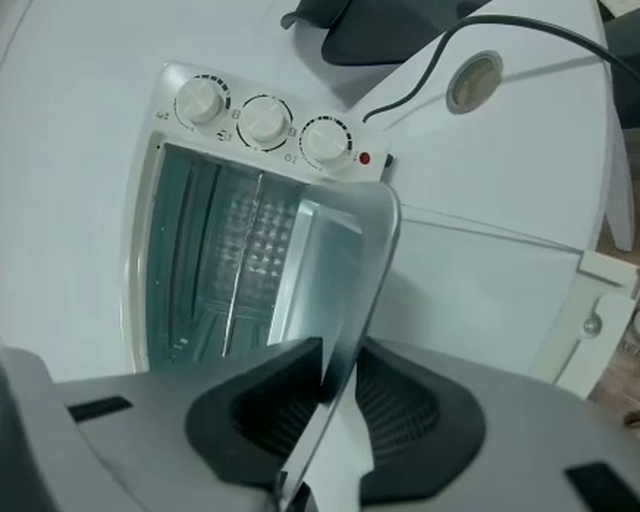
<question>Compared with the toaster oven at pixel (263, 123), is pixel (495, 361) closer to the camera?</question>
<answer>Yes</answer>
